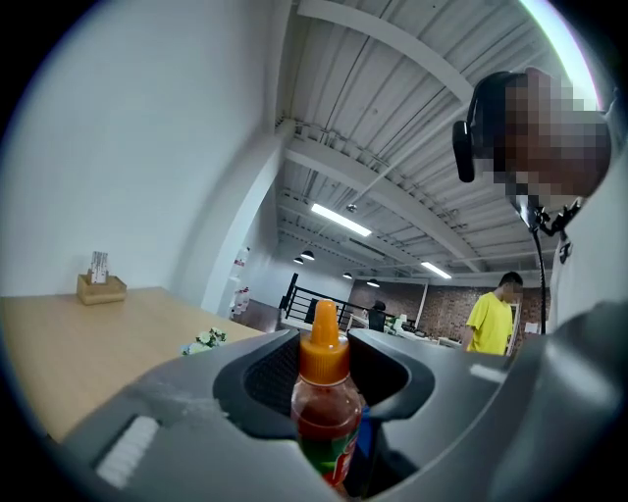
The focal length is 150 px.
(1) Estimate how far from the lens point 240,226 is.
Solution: 1.44 metres.
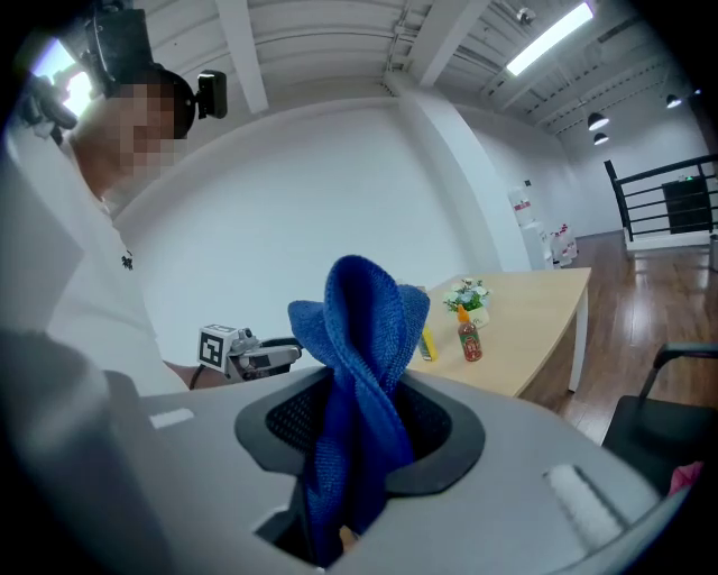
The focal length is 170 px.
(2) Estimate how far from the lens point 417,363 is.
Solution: 0.54 metres.
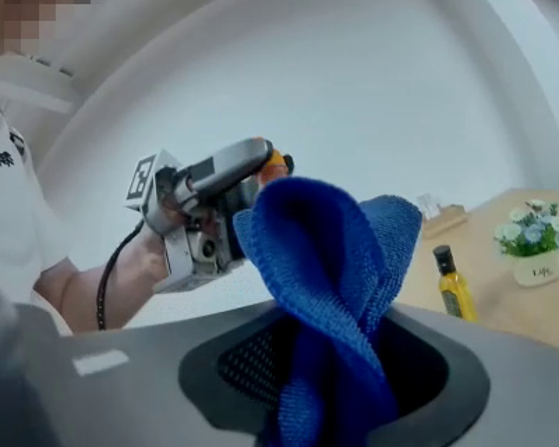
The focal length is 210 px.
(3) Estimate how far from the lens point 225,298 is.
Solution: 1.16 metres.
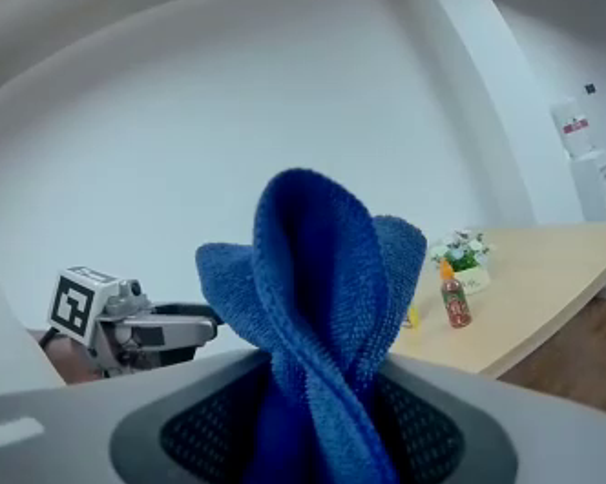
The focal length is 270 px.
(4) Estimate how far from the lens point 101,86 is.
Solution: 1.21 metres.
